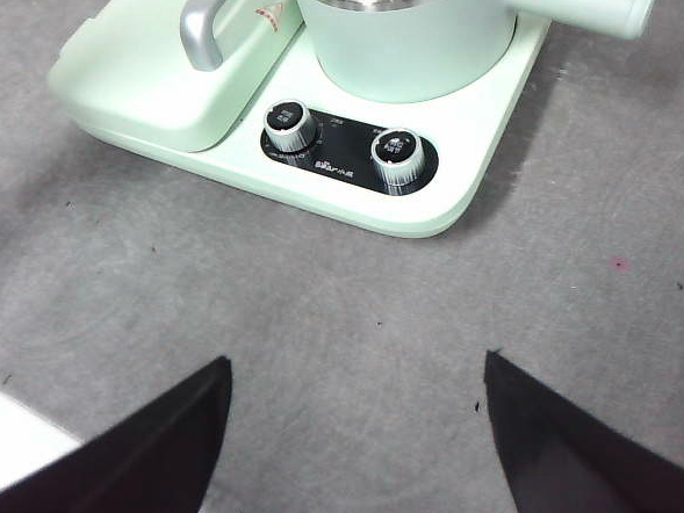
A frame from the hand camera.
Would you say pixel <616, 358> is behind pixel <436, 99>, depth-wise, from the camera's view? nope
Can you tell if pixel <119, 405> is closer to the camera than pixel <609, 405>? nope
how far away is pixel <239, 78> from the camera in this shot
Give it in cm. 38.5
